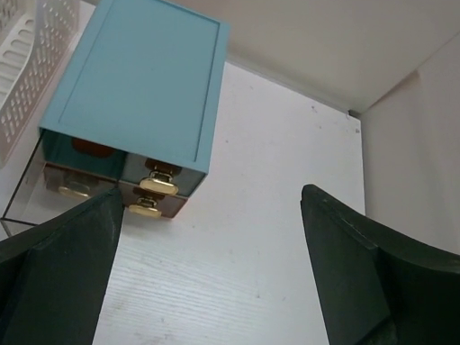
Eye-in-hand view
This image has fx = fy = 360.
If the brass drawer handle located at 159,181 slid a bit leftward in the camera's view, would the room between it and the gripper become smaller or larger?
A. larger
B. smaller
A
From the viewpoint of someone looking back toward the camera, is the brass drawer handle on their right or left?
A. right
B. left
A
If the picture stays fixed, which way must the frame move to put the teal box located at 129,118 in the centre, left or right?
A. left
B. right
A
